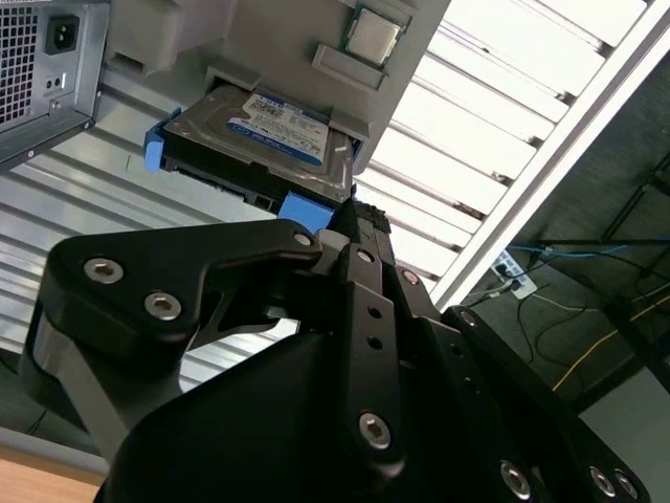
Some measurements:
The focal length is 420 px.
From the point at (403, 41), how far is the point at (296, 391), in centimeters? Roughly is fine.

30

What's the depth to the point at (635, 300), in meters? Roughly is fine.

1.41

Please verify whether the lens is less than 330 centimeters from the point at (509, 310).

Yes

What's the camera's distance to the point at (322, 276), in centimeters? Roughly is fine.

11

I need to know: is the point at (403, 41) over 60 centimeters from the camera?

No

